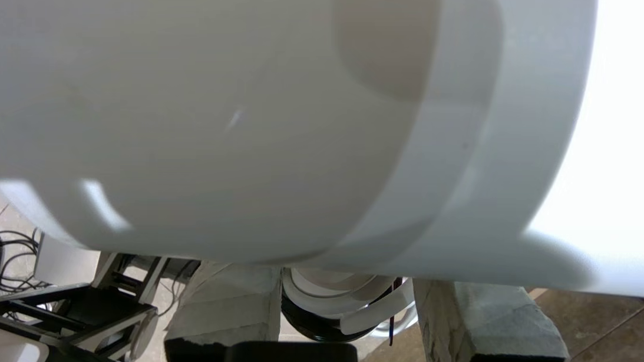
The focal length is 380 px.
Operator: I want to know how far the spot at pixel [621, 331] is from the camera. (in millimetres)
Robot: ~757 mm
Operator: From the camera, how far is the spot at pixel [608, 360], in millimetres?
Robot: ~752 mm
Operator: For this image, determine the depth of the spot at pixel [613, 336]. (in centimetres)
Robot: ~76.1 cm
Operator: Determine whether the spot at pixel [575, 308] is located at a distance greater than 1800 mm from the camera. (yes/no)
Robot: no
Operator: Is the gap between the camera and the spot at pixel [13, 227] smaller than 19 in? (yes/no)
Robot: no
